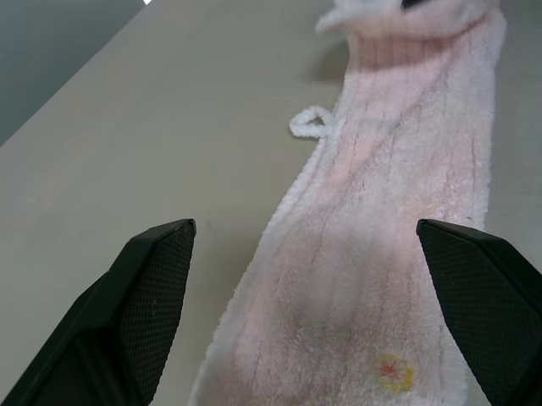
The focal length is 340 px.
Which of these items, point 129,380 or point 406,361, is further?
point 406,361

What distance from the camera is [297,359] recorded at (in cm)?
16.3

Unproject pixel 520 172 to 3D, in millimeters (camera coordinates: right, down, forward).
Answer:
(139, -18, 185)

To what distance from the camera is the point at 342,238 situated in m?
0.185

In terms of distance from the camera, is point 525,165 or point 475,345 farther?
point 525,165

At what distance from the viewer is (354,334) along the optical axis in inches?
6.17

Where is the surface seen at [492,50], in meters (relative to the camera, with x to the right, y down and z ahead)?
(0.166, -0.116, 0.249)

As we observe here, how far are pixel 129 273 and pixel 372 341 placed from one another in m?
0.123

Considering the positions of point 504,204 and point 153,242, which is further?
point 504,204

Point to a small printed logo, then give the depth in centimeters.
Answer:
(389, 372), 14.3 centimeters

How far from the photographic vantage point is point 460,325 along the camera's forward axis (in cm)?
8.2

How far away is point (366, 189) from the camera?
0.657 feet

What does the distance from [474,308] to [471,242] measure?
15 millimetres

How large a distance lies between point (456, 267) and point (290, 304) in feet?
0.366

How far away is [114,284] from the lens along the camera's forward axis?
0.064 metres

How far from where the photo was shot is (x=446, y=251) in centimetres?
8.9

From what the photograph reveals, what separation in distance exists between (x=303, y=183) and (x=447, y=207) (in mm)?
92

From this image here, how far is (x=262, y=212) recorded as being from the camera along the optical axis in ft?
0.759
